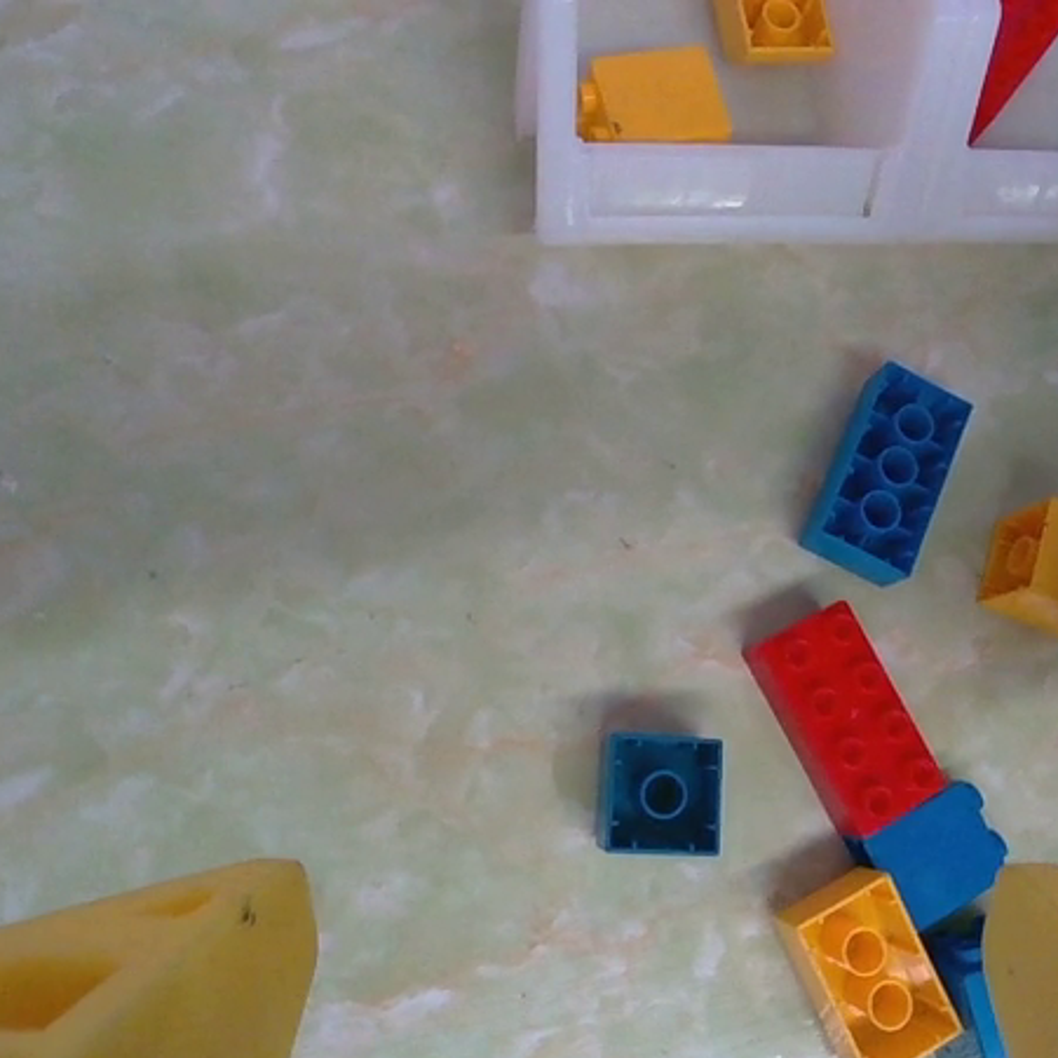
Is the yellow brick at (850, 937) found to the left or right of the small blue square lego at (662, 780) in this wrist-cam image?
[A] left
[B] right
B
Quick check: is the small blue square lego at (662, 780) more than 0.07 m wide?
[A] Yes
[B] No
B
When the small blue square lego at (662, 780) is moved to the small blue brick at (958, 944), does it go right or left in the photo?
[A] right
[B] left
A
To drag the small blue brick at (958, 944) across to the small blue square lego at (662, 780), does it go up or down in the image?
[A] down
[B] up
B
